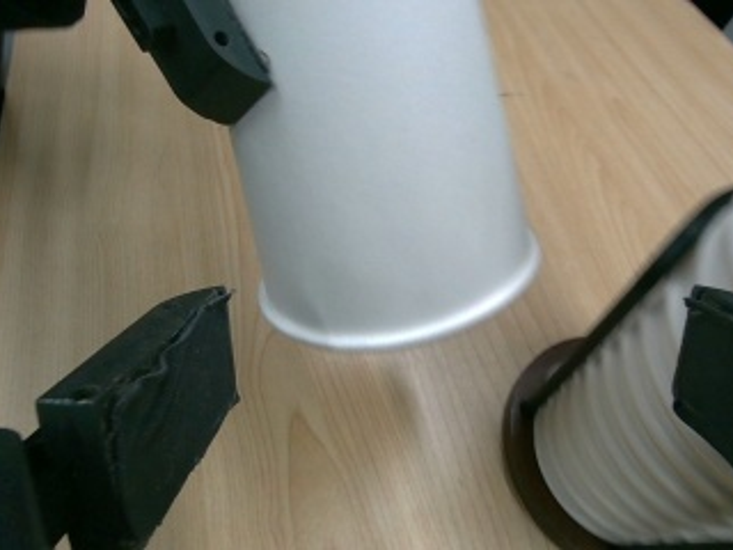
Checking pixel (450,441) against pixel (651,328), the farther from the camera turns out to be pixel (450,441).
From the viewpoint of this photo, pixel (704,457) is 12 centimetres away.
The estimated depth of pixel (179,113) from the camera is 32 centimetres.
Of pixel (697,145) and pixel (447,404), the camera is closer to pixel (447,404).
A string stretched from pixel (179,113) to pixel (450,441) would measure 25 centimetres.
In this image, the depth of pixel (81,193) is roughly 27 centimetres.
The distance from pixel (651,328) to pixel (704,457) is 4 centimetres.
